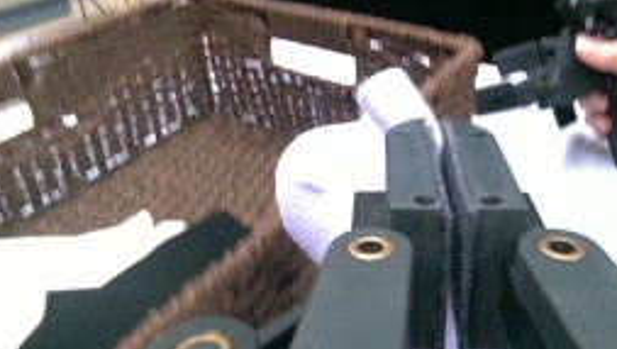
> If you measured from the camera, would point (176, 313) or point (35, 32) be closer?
point (176, 313)
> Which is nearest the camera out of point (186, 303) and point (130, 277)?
point (186, 303)
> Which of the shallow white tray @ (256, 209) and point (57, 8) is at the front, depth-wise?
no shallow white tray in view
